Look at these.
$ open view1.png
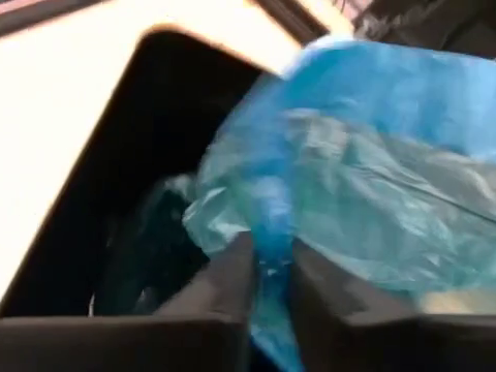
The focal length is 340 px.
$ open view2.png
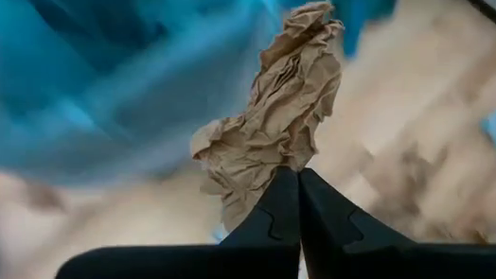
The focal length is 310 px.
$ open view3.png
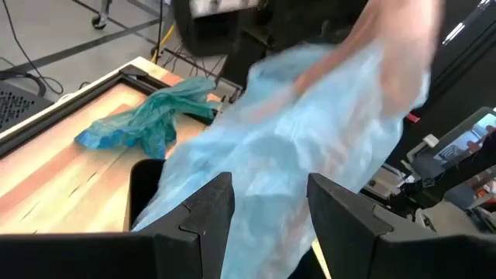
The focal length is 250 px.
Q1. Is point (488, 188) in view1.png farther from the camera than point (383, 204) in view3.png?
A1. no

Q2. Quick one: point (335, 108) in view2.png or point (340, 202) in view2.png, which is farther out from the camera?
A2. point (335, 108) in view2.png

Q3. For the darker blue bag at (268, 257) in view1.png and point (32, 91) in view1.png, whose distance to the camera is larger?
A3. point (32, 91) in view1.png

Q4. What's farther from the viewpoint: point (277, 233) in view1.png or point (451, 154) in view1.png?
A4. point (451, 154) in view1.png

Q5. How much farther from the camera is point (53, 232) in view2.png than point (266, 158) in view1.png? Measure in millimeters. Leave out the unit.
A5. 267

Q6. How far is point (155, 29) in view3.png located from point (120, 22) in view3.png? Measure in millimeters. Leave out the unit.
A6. 413

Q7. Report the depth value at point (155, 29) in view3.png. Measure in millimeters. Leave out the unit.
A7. 2914

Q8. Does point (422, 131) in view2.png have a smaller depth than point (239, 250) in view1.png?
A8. no

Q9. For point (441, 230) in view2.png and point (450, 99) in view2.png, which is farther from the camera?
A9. point (450, 99) in view2.png

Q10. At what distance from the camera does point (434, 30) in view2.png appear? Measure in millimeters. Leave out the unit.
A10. 461

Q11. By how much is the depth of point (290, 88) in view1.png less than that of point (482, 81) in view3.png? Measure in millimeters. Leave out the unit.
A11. 2149

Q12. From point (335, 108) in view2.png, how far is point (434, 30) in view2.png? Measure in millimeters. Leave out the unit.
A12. 222

